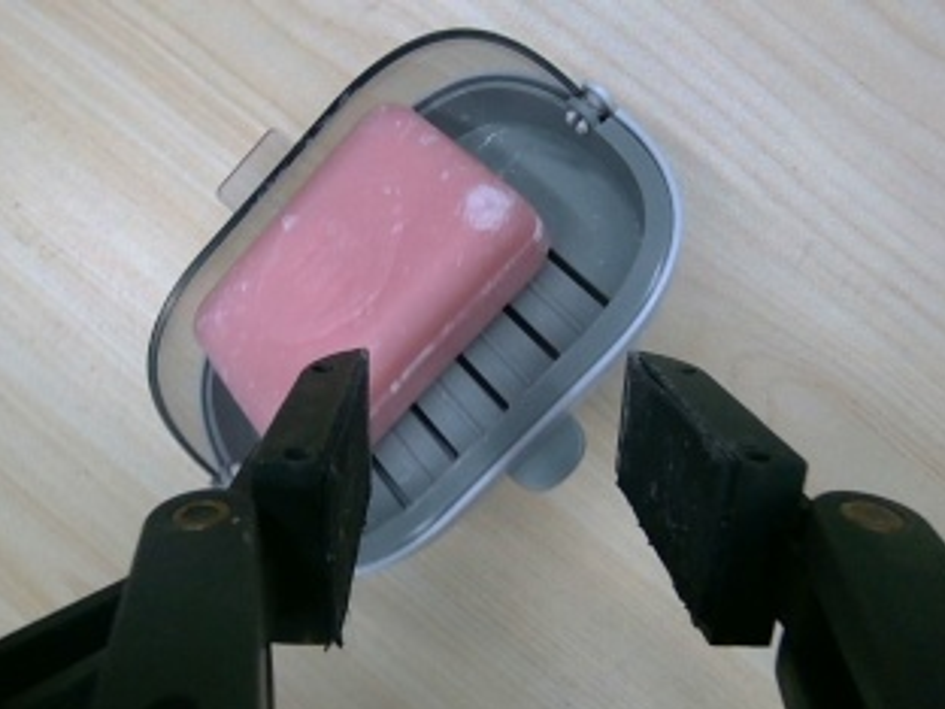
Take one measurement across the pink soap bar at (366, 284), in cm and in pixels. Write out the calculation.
Real span ~ 8.4 cm
Edges: (246, 413), (478, 165)
Span in pixels = sqrt((478 - 246)**2 + (413 - 165)**2) = 340 px
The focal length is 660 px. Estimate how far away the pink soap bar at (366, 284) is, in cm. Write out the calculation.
Distance from the camera = focal length * real span / span in pixels = 660 * 8.4 / 340 = 16.3 cm
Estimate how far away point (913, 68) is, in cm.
18.5
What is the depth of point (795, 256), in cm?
19.3
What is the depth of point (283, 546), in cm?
7.3
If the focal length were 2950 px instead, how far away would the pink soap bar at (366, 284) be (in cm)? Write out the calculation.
Distance from the camera = focal length * real span / span in pixels = 2950 * 8.4 / 340 = 72.9 cm
